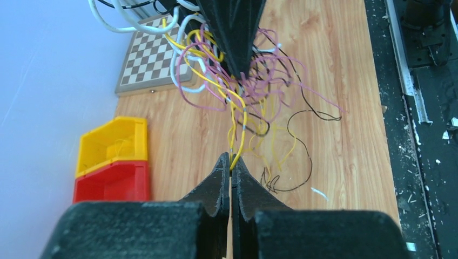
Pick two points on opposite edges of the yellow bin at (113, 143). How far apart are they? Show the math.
Real span: about 18.7 cm
Edge pixels: (78, 152), (146, 134)
Span in pixels = sqrt((146 - 78)^2 + (152 - 134)^2) = 70 px
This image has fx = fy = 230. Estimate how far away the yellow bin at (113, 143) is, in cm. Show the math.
Distance from the camera = focal length * real span / span in pixels = 230 * 18.7 / 70 = 61.4 cm
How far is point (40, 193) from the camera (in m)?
0.532
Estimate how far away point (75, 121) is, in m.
0.618
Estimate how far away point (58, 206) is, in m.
0.563
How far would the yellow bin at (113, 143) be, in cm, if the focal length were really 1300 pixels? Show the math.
Distance from the camera = focal length * real span / span in pixels = 1300 * 18.7 / 70 = 347.3 cm
